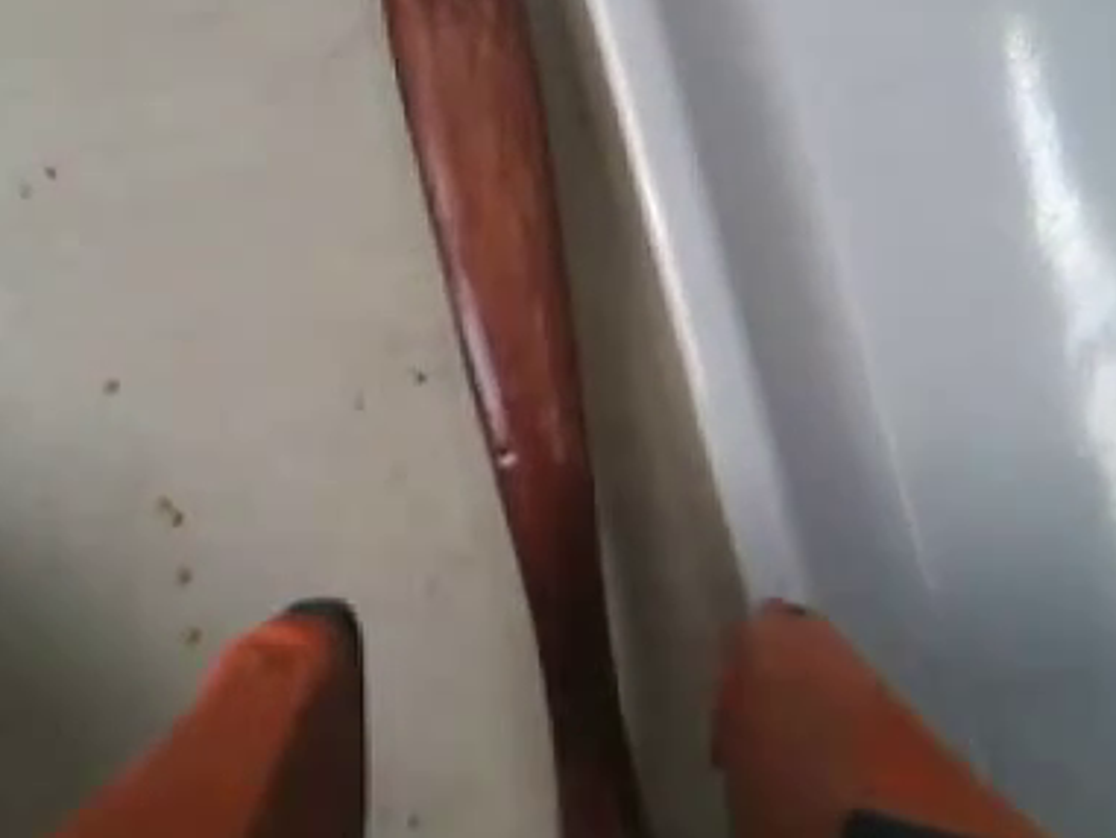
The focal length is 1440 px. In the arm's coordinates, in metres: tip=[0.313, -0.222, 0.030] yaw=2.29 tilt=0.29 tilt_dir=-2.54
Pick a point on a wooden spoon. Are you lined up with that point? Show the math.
Wooden spoon: pixel (490, 238)
Spot straight below the gripper: (549, 616)
Offset right in the image ≈ -0.007 m
Offset up in the image ≈ 0.038 m
Image right, in the arm's axes = (cos(yaw), sin(yaw)) = (cos(2.29), sin(2.29)) = (-0.659, 0.752)
Image up, in the arm's axes = (-sin(yaw), cos(yaw)) = (-0.752, -0.659)
Move = offset right · image right + offset up · image up = -0.007 · (-0.659, 0.752) + 0.038 · (-0.752, -0.659) = (-0.024, -0.030) m
New position = tip + move = (0.313, -0.222) + (-0.024, -0.030) = (0.289, -0.252) m
Length of the move = √((-0.024)² + (-0.030)²) = 0.038 m
Lined up (within 0.02 m)? 0.038 ≥ 0.02, so no
